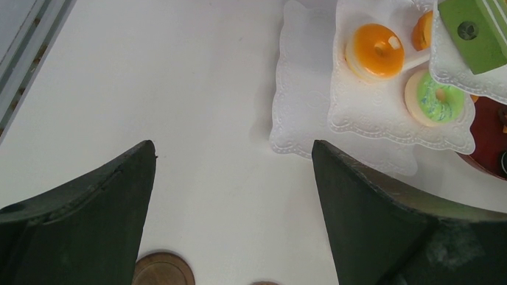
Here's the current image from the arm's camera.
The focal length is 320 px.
Along the camera's viewing axis, the green striped pastry at (477, 19) is 9.3 inches out.
Relative to the gripper, the green striped pastry at (477, 19) is on the right.
For the fingers to line up with the orange doughnut at (373, 53), the hand should shift 6.0 inches to the right.
